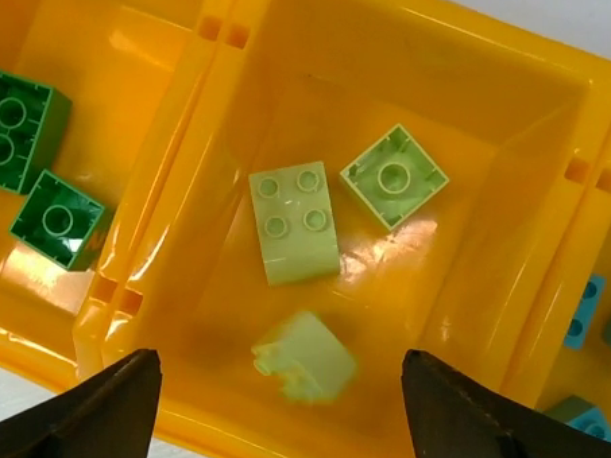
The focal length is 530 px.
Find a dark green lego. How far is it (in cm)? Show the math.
Position in the image: (60, 222)
Edges: (43, 255), (82, 193)
Size in pixels = √((82 − 43)² + (255 − 193)²) = 73 px
Physical size ≈ 3.0 cm
Depth = focal length × physical size / size in pixels = 530 × 3.0 / 73 = 21.8 cm
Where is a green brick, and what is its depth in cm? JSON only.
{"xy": [18, 121], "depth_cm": 22.7}
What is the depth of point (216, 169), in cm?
17.5
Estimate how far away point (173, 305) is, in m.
0.194
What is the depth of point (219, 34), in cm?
16.1
